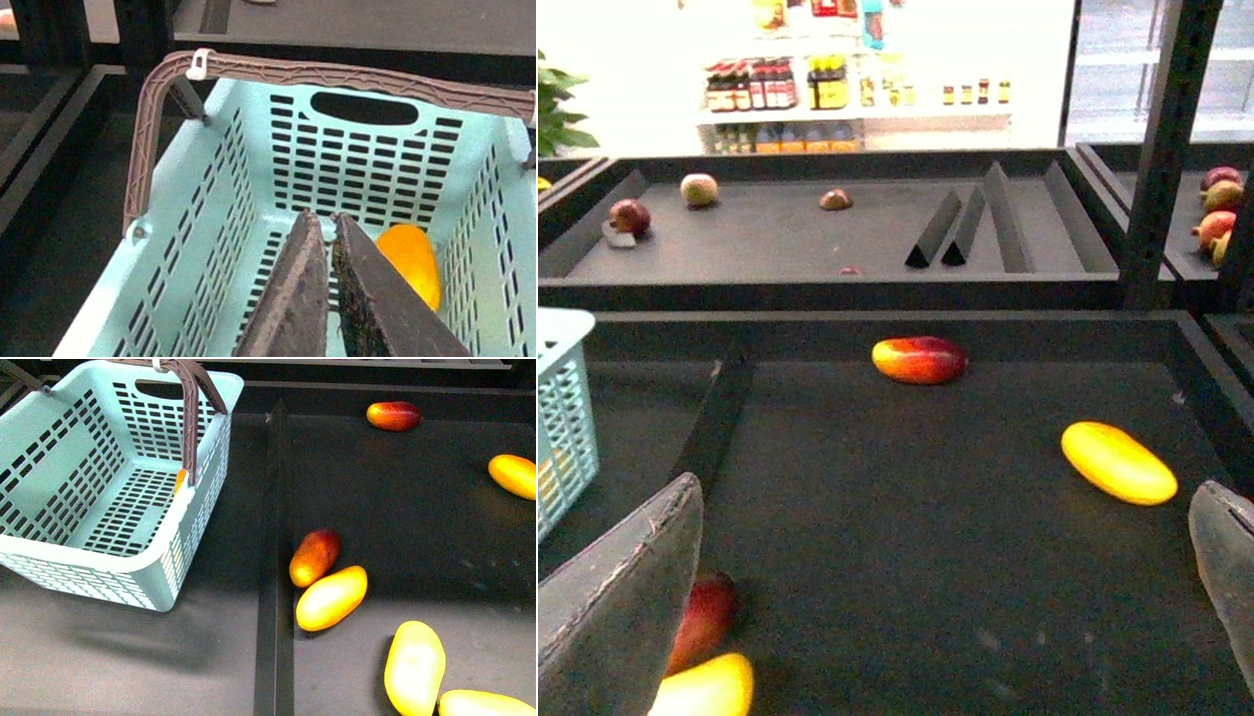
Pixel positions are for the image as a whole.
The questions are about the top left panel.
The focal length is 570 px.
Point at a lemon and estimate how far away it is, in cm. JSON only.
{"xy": [413, 261], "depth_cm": 53.1}
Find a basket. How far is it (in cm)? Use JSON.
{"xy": [238, 188], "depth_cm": 57.4}
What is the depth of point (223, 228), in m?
0.534
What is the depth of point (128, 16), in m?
0.806
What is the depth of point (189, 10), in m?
1.190
